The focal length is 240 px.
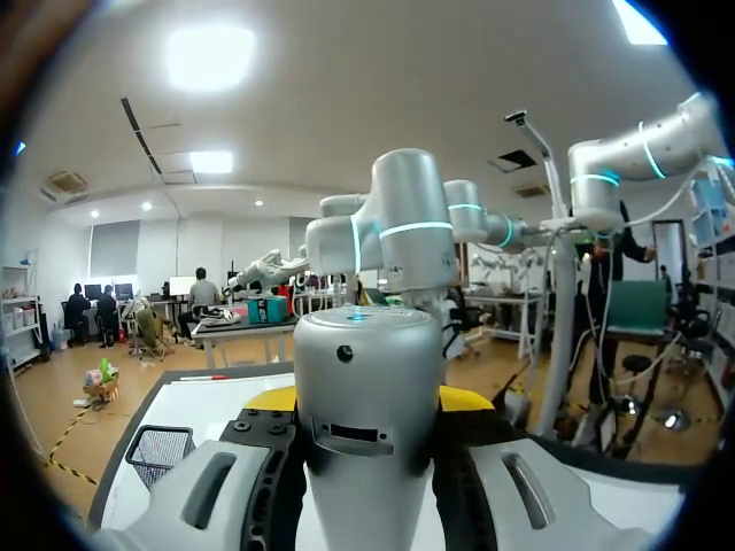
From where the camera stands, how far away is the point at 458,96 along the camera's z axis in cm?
162.3

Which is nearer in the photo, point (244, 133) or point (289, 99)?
point (289, 99)

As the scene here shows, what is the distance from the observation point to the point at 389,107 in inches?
74.05

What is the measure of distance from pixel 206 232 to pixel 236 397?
4764 mm

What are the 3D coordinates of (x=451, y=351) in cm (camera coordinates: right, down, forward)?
(9.9, 8.6, 28.8)

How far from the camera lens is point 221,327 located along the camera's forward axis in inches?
52.31

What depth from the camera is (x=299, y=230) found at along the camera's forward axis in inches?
188.09

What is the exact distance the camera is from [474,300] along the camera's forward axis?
331.9 cm

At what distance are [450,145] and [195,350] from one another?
183.89 inches

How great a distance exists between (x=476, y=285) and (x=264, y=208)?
13.475 ft

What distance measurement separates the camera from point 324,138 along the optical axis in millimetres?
2414

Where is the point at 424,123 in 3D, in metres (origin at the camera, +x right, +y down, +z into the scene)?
(0.539, -1.703, 2.127)

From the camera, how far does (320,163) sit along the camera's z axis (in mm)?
3064

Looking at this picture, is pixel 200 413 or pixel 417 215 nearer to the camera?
pixel 417 215

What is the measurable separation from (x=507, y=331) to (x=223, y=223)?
545.6 centimetres

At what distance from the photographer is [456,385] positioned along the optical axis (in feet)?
6.85

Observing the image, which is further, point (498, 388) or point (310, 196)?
point (310, 196)
